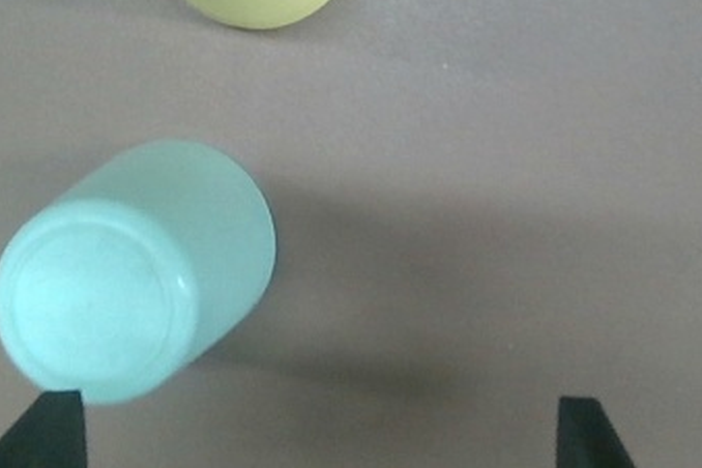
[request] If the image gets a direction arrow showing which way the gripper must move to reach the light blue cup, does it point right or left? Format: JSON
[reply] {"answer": "left"}
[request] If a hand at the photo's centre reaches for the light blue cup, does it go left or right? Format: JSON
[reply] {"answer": "left"}
